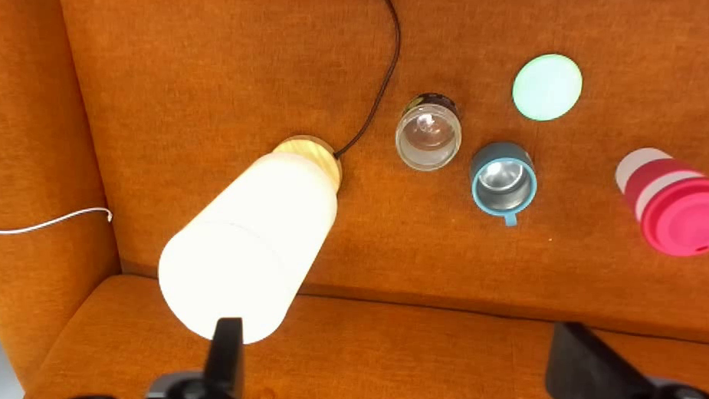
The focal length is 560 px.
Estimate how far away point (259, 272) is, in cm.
57.8
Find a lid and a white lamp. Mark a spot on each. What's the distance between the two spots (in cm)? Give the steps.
Lid: pixel (690, 221), depth ≈ 60.6 cm
White lamp: pixel (237, 258), depth ≈ 57.6 cm
Offset across the image ≈ 48.6 cm
Depth offset = 60.6 - 57.6 = 3.0 cm
Straight-line distance = √(offset across the image² + depth offset²) = √(48.6² + 3.0²) = 48.7 cm
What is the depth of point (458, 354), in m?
0.910
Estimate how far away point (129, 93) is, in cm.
95.6
